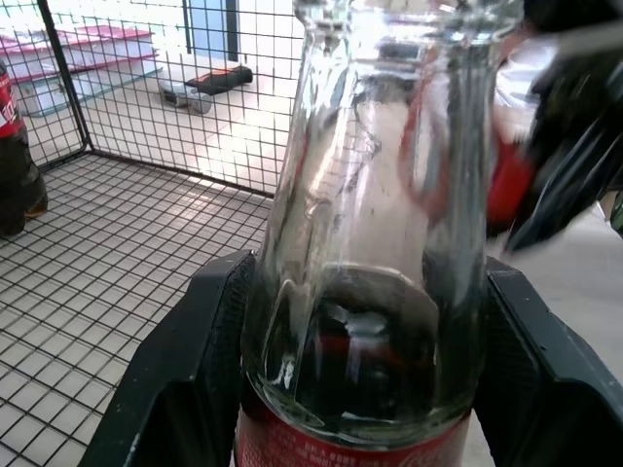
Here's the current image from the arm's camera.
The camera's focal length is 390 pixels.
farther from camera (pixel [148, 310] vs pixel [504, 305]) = Pixel [148, 310].
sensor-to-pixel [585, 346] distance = 6 cm.
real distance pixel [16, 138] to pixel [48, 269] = 9 cm.
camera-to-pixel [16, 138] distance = 24 cm.
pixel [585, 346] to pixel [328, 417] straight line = 4 cm.
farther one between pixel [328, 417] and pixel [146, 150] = Pixel [146, 150].
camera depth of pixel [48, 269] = 25 cm.
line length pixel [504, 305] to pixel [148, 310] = 21 cm.
